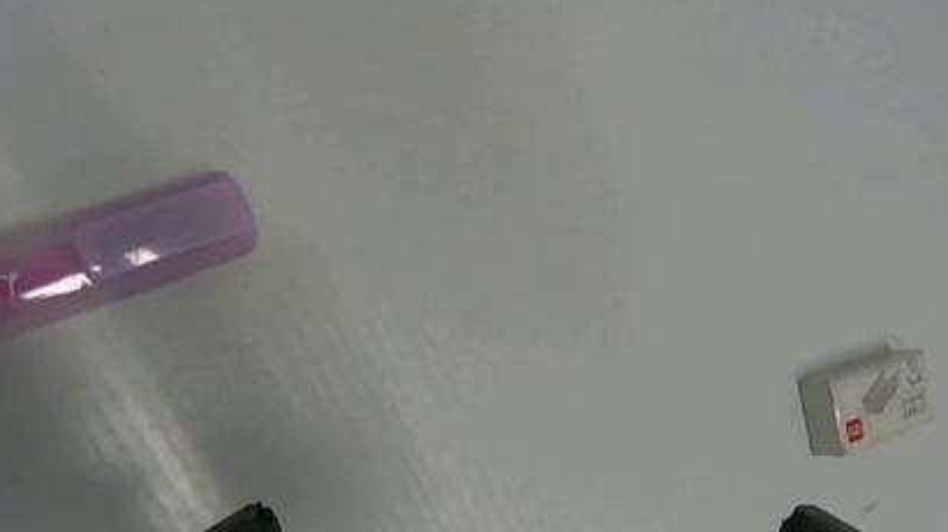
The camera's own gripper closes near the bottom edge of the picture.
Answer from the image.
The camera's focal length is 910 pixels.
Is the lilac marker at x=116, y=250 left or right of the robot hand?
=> Left, no doubt.
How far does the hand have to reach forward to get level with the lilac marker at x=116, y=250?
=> 9 centimeters in the pointing direction.
